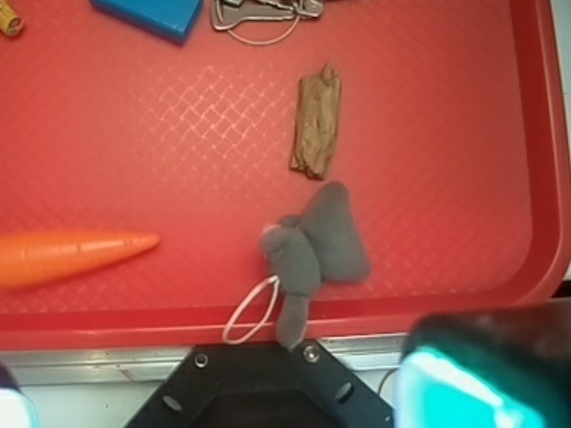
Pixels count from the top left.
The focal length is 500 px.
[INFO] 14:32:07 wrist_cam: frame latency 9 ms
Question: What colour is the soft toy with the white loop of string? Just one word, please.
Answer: Grey

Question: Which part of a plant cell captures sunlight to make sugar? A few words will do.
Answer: The chloroplasts

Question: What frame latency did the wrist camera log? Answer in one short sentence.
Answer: The logged frame latency was 9 ms.

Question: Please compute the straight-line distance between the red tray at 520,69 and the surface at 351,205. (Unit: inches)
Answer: 5.3

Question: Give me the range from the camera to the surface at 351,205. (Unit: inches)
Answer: 11.6

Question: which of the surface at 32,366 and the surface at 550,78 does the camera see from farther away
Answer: surface at 550,78

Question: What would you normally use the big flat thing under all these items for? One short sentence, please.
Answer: A tray is normally used for holding or carrying things.

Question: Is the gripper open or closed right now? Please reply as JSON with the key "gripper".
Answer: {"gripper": "open"}

